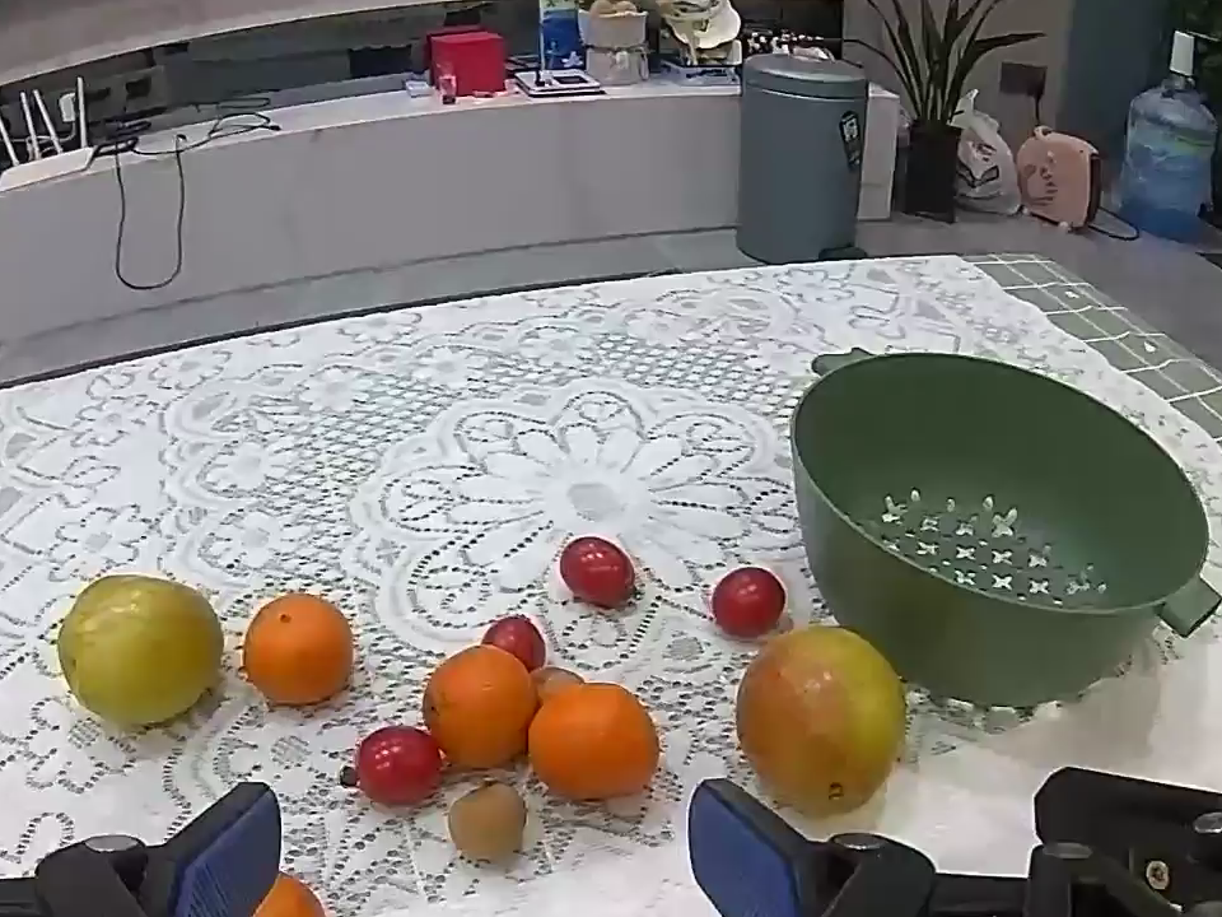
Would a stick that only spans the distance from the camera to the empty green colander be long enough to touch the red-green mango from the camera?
yes

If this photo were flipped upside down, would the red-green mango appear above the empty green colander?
yes

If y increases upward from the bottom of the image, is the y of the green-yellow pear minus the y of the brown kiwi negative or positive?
positive

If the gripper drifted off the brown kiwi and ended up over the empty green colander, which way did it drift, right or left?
right

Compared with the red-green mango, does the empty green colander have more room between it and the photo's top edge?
no

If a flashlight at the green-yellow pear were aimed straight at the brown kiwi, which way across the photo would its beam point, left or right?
right

